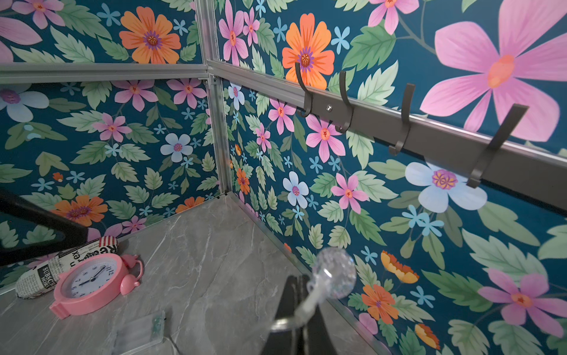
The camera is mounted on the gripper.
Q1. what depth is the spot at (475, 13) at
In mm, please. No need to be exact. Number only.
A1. 184

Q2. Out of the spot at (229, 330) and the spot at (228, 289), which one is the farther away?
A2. spot at (228, 289)

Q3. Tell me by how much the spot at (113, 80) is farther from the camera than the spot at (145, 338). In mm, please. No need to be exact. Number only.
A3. 58

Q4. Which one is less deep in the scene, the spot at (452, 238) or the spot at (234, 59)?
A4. spot at (452, 238)

